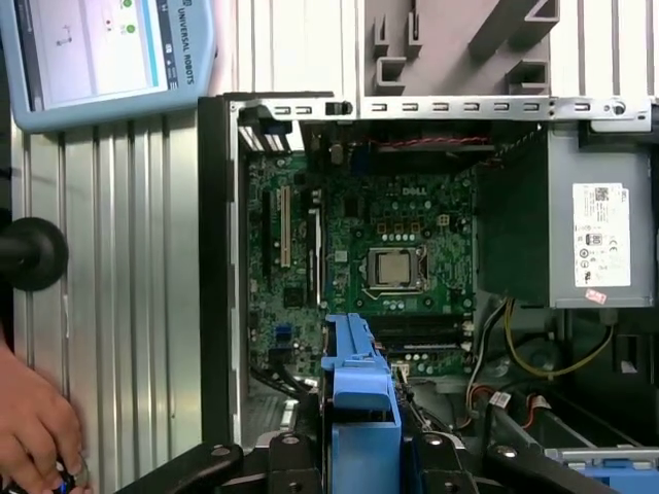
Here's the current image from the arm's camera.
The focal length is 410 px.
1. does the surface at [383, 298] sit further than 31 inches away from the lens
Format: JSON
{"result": false}
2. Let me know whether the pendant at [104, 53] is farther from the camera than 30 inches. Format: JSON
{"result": false}
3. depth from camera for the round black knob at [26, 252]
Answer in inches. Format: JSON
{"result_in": 16.9}
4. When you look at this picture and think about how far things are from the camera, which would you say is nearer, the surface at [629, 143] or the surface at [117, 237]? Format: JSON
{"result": "surface at [629, 143]"}
